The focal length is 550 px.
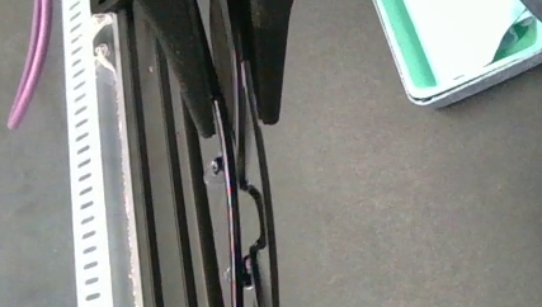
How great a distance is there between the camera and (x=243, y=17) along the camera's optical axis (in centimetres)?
12.1

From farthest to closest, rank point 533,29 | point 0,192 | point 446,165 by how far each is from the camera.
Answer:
point 0,192
point 446,165
point 533,29

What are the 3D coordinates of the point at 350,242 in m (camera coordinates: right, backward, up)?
(0.040, -0.279, -0.045)

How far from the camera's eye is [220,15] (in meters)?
0.12

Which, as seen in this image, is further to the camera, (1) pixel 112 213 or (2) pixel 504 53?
(1) pixel 112 213

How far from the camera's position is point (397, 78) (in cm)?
27.3

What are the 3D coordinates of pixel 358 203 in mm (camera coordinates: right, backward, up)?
(44, -278, -25)

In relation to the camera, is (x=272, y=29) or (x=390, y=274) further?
(x=390, y=274)

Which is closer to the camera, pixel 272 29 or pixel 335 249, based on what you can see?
pixel 272 29

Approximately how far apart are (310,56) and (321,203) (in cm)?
8.3

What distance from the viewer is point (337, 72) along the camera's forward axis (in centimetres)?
29.5

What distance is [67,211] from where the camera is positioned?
0.43m

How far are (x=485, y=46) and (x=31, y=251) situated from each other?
383mm

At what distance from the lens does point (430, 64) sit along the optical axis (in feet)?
0.84

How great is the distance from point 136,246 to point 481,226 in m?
0.23

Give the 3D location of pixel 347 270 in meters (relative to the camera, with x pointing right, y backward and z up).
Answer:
(0.038, -0.278, -0.058)

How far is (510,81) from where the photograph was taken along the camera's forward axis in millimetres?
238

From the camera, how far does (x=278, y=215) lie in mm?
309

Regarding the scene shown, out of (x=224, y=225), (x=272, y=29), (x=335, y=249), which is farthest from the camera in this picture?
(x=224, y=225)

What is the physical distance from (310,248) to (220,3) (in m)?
0.19

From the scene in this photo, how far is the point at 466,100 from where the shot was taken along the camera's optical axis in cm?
24.9

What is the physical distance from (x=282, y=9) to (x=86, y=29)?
1.242ft

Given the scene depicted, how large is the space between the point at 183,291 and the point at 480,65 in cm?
22.0
